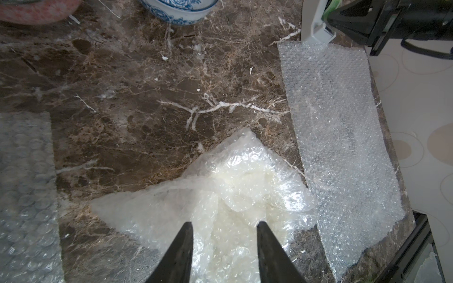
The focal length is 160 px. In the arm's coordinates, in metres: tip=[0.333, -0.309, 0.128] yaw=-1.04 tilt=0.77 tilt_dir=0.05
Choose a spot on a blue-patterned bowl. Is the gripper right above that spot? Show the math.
Blue-patterned bowl: pixel (180, 12)
Where the gripper would land: (204, 215)
Error right in the picture: about -0.027 m
Error up in the picture: about 0.191 m
Picture right, in the arm's axes = (cos(yaw), sin(yaw)) = (cos(-1.04), sin(-1.04)) = (0.506, -0.862)
Picture up, in the arm's axes = (-sin(yaw), cos(yaw)) = (0.862, 0.506)
Move = error right * picture right + error up * picture up = -0.027 * (0.506, -0.862) + 0.191 * (0.862, 0.506) = (0.151, 0.120) m
New position = tip + move = (0.333, -0.309) + (0.151, 0.120) = (0.484, -0.189) m
Length of the move = sqrt(0.151^2 + 0.120^2) = 0.193 m
Lined up (within 0.02 m)? 0.193 >= 0.02, so no
